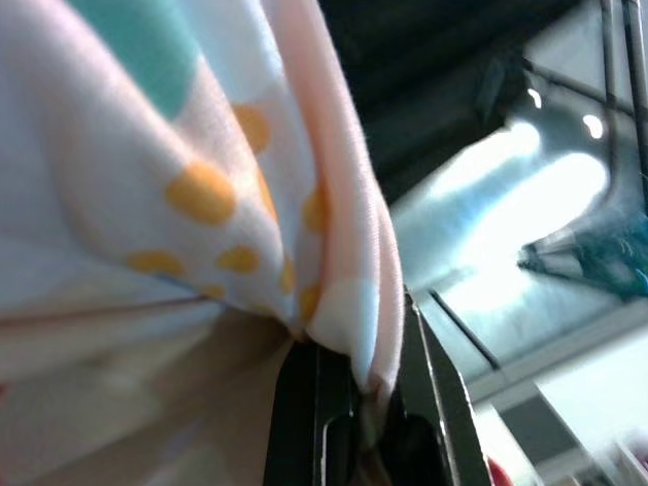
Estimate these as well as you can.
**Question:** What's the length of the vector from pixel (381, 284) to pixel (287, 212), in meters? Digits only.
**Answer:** 0.019

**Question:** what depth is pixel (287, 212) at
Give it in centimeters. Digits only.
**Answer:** 6.5

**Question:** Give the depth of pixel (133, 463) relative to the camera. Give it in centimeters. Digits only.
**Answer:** 9.1

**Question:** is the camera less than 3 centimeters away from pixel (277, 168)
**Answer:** no

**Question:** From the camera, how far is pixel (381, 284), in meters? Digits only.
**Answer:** 0.068

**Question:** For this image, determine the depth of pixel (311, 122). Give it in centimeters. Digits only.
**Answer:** 6.2

